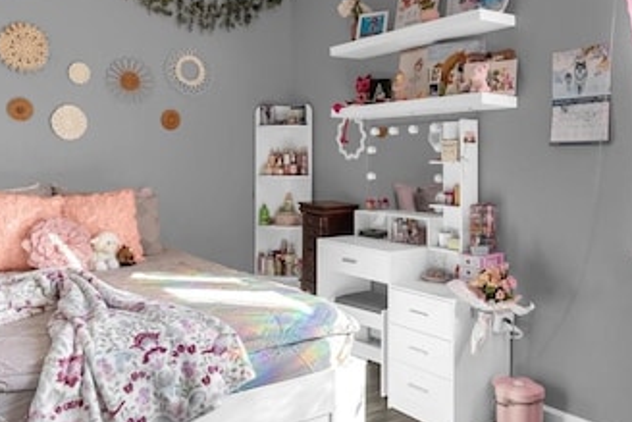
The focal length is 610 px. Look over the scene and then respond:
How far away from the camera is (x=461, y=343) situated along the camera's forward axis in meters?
2.77

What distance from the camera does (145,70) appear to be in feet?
12.7

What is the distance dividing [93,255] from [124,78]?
130 cm

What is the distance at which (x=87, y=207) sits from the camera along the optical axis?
319cm

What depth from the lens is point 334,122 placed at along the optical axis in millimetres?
4135

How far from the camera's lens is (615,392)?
261 cm

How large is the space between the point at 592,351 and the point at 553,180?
0.76 metres

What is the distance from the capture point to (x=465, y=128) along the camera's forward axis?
3.06 metres

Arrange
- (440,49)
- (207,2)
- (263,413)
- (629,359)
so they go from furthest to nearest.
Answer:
(207,2)
(440,49)
(629,359)
(263,413)

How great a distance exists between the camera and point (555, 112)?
2.73 m

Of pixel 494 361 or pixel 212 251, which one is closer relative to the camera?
pixel 494 361

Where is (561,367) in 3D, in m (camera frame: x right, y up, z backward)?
(1.10, -0.69, -2.81)

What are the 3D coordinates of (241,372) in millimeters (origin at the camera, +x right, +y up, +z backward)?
(-230, -496, -1939)

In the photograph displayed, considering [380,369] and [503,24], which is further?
[380,369]

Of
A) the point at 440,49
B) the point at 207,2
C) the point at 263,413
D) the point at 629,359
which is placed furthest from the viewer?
the point at 207,2

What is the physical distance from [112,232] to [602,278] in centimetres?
234

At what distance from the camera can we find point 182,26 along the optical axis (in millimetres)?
3998

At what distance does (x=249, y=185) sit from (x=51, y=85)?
4.79ft

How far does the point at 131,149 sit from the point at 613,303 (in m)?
2.82

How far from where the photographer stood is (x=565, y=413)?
2.80 meters

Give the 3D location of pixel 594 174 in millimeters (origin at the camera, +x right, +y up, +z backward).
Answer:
(1194, 162, -2630)

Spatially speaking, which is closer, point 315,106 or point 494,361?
point 494,361

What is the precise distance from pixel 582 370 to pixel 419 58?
1.79 meters
